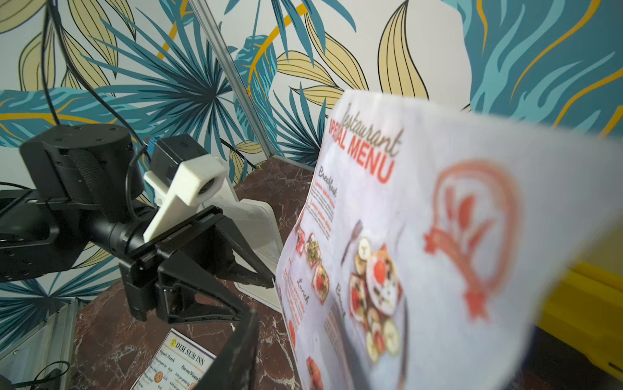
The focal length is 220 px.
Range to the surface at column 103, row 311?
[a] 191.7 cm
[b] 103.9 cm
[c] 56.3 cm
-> [c]
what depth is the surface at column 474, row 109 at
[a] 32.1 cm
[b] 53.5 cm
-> [a]
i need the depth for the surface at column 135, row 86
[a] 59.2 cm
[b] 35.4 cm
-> [a]
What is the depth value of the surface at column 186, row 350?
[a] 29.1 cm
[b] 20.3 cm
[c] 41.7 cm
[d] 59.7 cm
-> [c]
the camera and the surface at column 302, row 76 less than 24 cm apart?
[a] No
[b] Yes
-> [a]
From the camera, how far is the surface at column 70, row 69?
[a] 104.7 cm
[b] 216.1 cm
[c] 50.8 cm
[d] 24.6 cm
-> [c]
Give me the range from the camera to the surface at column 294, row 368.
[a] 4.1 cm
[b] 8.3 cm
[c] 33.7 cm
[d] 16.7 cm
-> [c]
